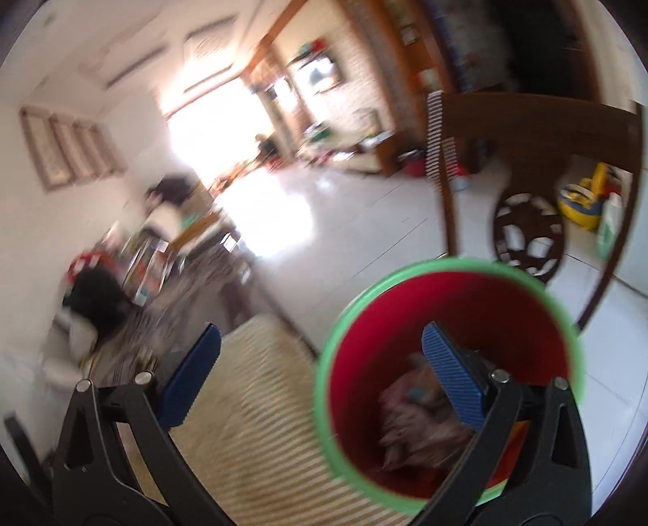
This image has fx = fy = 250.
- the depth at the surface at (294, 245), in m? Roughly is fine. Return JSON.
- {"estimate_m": 2.19}
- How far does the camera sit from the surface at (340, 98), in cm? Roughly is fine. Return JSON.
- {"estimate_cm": 268}
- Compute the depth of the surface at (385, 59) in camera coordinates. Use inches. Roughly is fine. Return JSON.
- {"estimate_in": 66}
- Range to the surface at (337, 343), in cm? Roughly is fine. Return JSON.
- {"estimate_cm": 24}
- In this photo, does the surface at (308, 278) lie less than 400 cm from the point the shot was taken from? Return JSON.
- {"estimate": true}
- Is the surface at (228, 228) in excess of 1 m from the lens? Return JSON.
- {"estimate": true}
